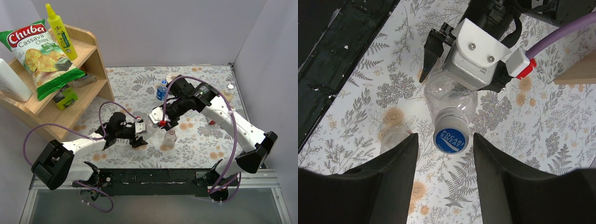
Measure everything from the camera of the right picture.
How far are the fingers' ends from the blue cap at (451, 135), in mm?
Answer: 6 mm.
